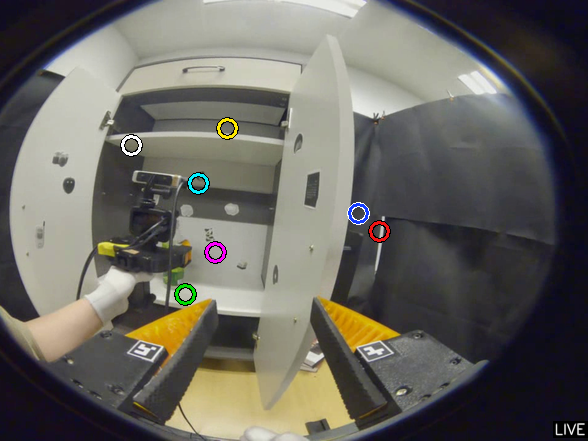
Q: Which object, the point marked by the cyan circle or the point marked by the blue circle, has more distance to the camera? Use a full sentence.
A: Between the point marked by the cyan circle and the point marked by the blue circle, the more distant from the lens is the point marked by the blue circle.
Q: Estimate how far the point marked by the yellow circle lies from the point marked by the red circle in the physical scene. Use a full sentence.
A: The Euclidean distance from the point marked by the red circle to the point marked by the yellow circle measures 98.0 cm.
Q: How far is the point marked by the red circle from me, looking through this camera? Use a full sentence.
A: The camera sees the point marked by the red circle at a depth of 107.6 cm.
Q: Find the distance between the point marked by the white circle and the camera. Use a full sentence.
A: The distance between the lens and the point marked by the white circle is 36.6 cm.
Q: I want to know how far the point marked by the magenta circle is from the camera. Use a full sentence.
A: The depth at the point marked by the magenta circle is 64.4 cm.
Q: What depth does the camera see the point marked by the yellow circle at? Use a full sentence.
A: The point marked by the yellow circle appears at a camera distance of 60.0 cm.
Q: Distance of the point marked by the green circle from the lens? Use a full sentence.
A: From the viewpoint of this photo, the point marked by the green circle is 43.8 cm away.
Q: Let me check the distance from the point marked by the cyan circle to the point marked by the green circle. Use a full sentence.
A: The actual distance between the point marked by the cyan circle and the point marked by the green circle is close to 41.8 cm.
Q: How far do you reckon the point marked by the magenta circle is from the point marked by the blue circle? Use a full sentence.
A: The estimated distance from the point marked by the blue circle to the point marked by the magenta circle is 76.8 cm.
